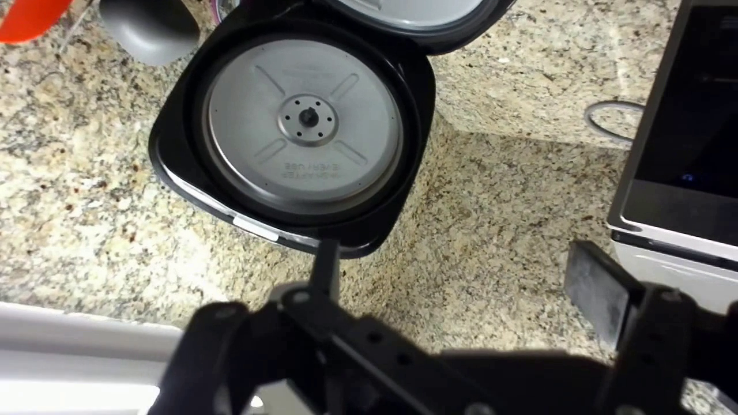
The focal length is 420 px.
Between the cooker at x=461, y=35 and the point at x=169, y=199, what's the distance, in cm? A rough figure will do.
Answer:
approximately 40 centimeters
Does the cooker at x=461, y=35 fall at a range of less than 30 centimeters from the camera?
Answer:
no
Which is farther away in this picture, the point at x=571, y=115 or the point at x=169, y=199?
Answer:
the point at x=571, y=115
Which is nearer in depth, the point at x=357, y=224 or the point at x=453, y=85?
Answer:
the point at x=357, y=224
